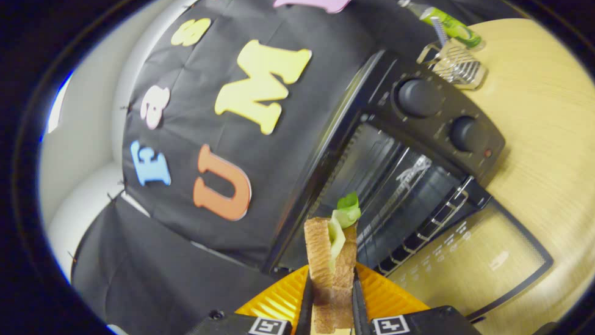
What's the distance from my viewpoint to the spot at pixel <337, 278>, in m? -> about 0.103 metres
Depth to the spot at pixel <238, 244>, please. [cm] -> about 83.4 centimetres
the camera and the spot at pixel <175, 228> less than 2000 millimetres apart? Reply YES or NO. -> YES
